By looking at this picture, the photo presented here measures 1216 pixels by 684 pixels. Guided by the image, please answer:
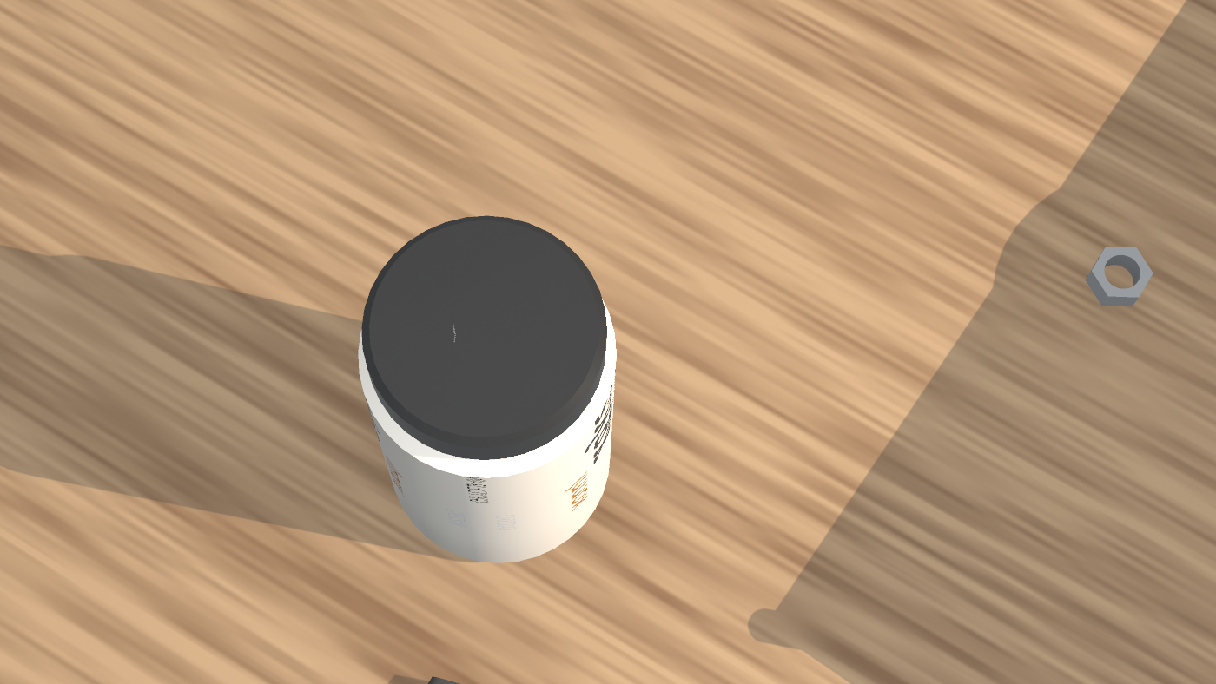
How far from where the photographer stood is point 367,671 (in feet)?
1.964

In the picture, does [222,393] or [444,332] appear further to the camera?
[222,393]

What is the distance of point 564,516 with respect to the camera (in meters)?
0.576

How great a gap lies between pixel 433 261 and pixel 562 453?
2.22 inches

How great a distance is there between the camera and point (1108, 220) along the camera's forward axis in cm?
64.6

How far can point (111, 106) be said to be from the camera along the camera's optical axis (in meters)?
0.653

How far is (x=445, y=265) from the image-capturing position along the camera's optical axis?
0.509m

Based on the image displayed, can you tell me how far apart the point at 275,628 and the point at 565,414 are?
14.8 centimetres

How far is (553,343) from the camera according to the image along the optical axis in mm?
503

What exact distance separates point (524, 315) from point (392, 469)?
7.9 cm

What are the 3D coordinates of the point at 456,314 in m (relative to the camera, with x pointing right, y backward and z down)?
(-0.036, -0.505, -0.007)

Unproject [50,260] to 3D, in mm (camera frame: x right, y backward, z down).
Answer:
(-168, -637, -25)

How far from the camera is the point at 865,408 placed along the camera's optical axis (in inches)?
24.64

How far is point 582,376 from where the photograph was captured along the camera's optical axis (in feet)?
1.644

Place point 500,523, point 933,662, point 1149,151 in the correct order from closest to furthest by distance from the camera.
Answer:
point 500,523 → point 933,662 → point 1149,151

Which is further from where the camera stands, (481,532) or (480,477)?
(481,532)

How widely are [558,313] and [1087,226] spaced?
0.701 feet
